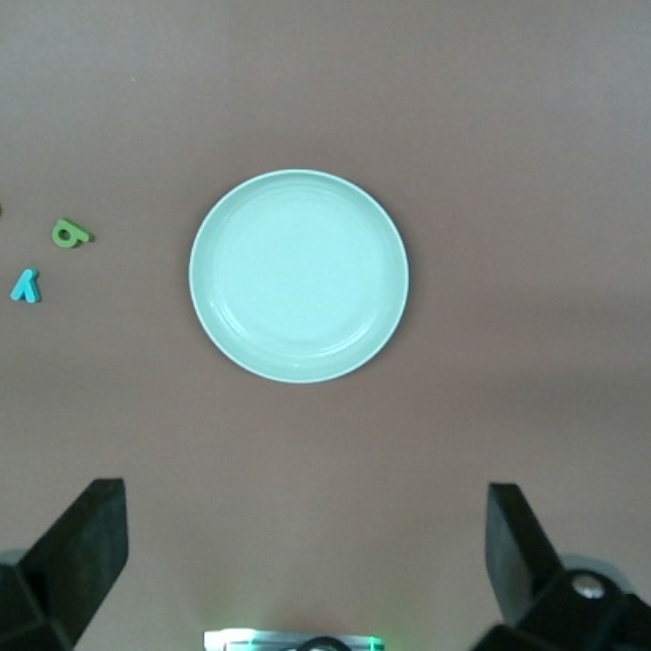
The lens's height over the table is 0.566 metres.
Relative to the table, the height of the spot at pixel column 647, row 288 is 0.000 metres.
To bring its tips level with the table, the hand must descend 0.417 metres.
